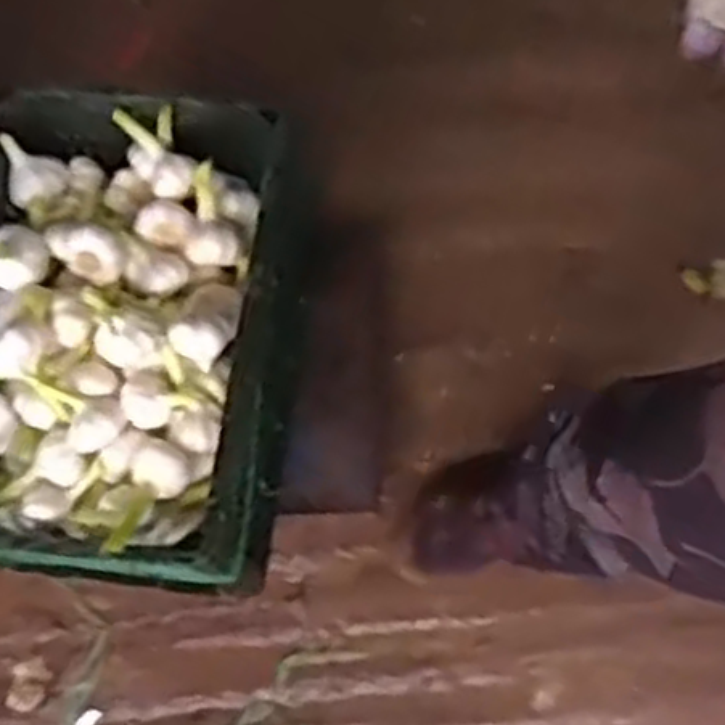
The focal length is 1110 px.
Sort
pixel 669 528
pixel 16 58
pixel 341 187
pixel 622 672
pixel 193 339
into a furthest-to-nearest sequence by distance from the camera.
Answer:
pixel 16 58 → pixel 341 187 → pixel 622 672 → pixel 193 339 → pixel 669 528

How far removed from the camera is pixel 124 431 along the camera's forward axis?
37.73 inches

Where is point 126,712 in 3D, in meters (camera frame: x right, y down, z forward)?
(-0.247, 0.369, 1.179)

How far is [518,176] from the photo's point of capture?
126.9cm

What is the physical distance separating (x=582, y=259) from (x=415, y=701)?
1.698 feet

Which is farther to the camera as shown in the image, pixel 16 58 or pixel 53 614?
pixel 16 58

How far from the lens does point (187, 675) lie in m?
1.184

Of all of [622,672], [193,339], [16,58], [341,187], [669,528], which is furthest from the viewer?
[16,58]

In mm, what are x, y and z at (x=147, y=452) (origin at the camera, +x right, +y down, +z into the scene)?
(-182, 77, 958)

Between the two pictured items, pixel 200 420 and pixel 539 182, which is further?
pixel 539 182

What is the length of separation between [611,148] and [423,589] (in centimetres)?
53.9

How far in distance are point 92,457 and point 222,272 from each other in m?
0.201

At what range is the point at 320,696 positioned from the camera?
1.172 metres

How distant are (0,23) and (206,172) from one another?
534mm

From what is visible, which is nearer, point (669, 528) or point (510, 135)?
point (669, 528)

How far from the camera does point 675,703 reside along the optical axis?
44.09 inches

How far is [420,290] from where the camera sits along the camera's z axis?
1251 mm

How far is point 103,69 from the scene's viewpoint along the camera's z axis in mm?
1386

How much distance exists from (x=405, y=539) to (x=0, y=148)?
557 mm

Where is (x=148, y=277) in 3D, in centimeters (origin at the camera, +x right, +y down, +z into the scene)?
(-19.2, -7.6, 101.8)

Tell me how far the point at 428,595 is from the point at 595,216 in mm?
463

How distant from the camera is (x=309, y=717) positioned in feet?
3.831

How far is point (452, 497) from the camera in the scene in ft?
3.718
